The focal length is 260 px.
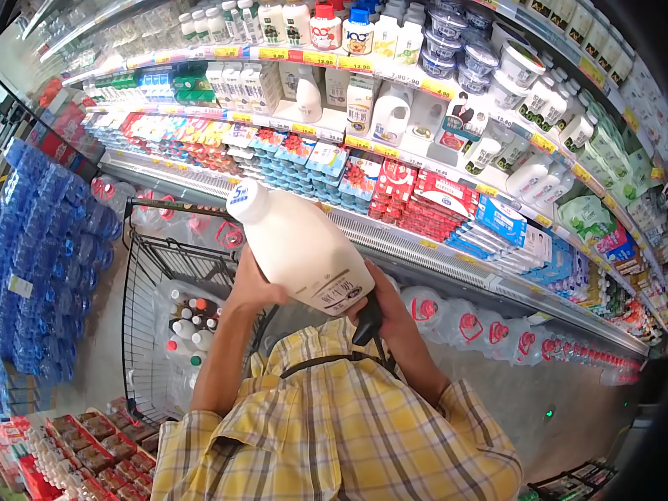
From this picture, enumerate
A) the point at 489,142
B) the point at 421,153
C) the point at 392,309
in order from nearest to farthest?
the point at 392,309 < the point at 489,142 < the point at 421,153

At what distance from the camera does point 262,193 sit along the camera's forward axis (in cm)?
22.5

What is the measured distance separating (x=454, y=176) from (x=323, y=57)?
58.0cm

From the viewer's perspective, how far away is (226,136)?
896 mm

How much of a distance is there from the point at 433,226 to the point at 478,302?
541mm

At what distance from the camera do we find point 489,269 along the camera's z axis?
1.134m

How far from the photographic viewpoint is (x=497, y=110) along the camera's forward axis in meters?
0.483

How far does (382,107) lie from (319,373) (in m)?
0.705

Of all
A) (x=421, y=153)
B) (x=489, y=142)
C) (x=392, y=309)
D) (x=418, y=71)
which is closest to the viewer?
(x=392, y=309)

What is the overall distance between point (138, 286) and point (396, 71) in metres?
1.042

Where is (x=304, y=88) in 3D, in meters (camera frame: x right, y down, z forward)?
(-0.079, -0.504, 0.681)

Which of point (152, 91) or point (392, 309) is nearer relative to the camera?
point (392, 309)

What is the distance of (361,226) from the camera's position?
3.918ft

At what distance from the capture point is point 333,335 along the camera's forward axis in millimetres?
537

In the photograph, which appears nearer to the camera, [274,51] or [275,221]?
[275,221]

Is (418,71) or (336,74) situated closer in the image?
(418,71)

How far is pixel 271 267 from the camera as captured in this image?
26.4 centimetres

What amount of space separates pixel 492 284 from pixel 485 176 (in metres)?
0.660

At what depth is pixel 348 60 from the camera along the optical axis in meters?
0.516

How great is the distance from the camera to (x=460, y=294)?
1.223m

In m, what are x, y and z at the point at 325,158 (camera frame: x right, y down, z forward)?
(-0.027, -0.327, 0.872)

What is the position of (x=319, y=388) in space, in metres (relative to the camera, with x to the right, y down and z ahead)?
(-0.016, 0.206, 0.345)

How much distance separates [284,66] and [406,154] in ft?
1.699
